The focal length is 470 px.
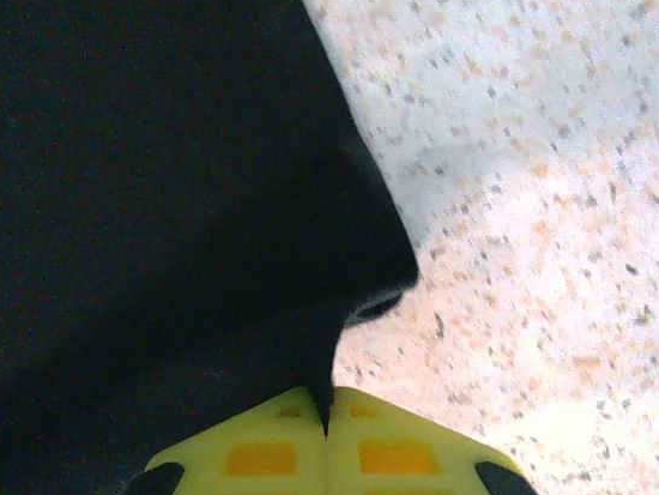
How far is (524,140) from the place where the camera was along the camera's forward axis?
0.138m

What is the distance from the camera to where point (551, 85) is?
0.134 metres

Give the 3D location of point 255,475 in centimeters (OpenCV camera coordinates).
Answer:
(-1.0, 3.1, 6.5)

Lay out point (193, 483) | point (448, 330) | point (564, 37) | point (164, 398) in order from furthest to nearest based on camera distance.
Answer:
point (164, 398) → point (448, 330) → point (564, 37) → point (193, 483)

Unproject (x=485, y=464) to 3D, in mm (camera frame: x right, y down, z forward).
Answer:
(21, 29, 63)

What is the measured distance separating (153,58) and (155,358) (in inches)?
4.18

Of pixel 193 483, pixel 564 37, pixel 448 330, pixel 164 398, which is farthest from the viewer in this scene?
pixel 164 398

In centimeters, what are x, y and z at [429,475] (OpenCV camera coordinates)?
(1.3, 3.0, 6.3)

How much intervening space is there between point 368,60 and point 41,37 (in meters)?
0.116

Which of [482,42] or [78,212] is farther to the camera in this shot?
[78,212]

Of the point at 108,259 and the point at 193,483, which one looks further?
the point at 108,259

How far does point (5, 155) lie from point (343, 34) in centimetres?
13.1

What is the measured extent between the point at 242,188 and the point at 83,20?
0.265ft

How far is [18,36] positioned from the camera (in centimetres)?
16.1

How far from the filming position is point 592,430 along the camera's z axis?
147mm

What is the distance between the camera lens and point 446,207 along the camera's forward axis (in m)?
0.146

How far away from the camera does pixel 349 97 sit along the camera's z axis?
147 millimetres

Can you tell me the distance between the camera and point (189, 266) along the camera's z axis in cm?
16.4

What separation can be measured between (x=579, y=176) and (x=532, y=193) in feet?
0.044

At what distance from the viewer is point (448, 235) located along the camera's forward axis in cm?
14.7

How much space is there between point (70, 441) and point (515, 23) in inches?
8.49

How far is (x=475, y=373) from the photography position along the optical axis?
152 mm

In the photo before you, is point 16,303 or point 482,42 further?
point 16,303
